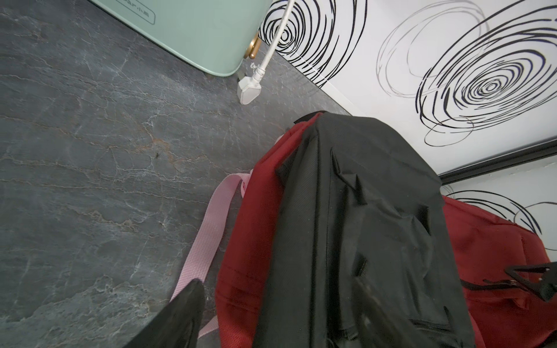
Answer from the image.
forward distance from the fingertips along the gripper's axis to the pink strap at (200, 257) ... 0.074 m
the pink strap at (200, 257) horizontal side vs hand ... Left
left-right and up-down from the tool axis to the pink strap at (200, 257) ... 0.075 m to the left; 0.066 m down
